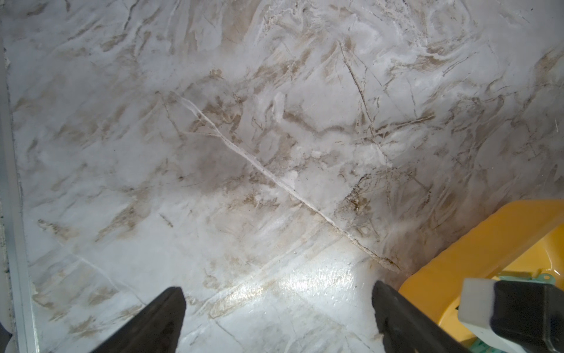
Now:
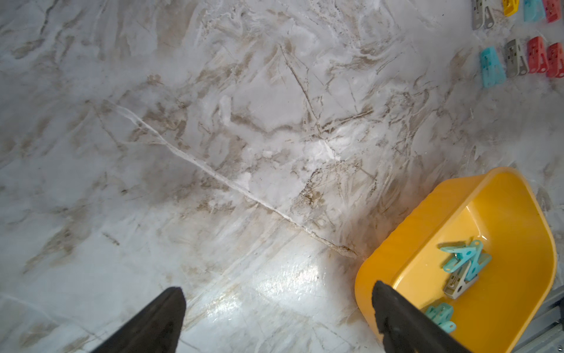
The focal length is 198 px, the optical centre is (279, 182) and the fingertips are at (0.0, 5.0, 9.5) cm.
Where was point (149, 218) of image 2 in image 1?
[201, 206]
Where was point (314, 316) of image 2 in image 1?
[348, 325]
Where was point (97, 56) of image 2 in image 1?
[168, 51]
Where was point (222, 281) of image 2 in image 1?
[261, 274]
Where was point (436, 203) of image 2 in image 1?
[502, 226]
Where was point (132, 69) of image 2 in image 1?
[197, 64]
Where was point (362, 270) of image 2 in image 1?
[405, 286]
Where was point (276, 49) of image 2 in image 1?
[335, 46]
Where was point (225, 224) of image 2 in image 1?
[268, 219]
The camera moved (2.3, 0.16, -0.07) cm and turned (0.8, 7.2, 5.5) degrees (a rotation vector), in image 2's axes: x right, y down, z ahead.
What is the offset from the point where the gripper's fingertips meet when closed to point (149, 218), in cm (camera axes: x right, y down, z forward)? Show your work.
In image 1: (201, 206)
Lens distortion: small
Corrected for the turn = (201, 206) rotated by (-0.8, -7.2, -5.5) degrees = (173, 219)
Disparity in x = 173 - 149 = 24 px
Pixels from centre = 173 - 279 = -106 px
Depth = (focal length × move right - pixels from centre × move ahead) / disparity = (198 × 2.3 - (-106) × (-0.07)) / 24 = (455.4 - 7.42) / 24 = 447.98 / 24 = 18.7 cm
Right of the camera ≈ -12.2 cm
Down from the camera ≈ 3.1 cm
From the fingertips = (right, down, depth) - fingertips = (-12.2, 3.1, 18.7) - (0.0, 5.0, 9.5) = (-12.2, -1.9, 9.2) cm
Would the fingertips close on that exact spot? no
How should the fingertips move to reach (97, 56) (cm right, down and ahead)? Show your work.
In image 1: (168, 51)
Lens distortion: small
Corrected for the turn = (168, 51) rotated by (-0.8, -7.2, -5.5) degrees = (120, 57)
Disparity in x = 120 - 97 = 23 px
Pixels from centre = 120 - 279 = -159 px
Depth = (focal length × move right - pixels from centre × move ahead) / disparity = (198 × 2.3 - (-159) × (-0.07)) / 23 = (455.4 - 11.13) / 23 = 444.27 / 23 = 19.3 cm
Right of the camera ≈ -17.7 cm
Down from the camera ≈ -11.5 cm
From the fingertips = (right, down, depth) - fingertips = (-17.7, -11.5, 19.3) - (0.0, 5.0, 9.5) = (-17.7, -16.5, 9.8) cm
Would the fingertips close on that exact spot? no
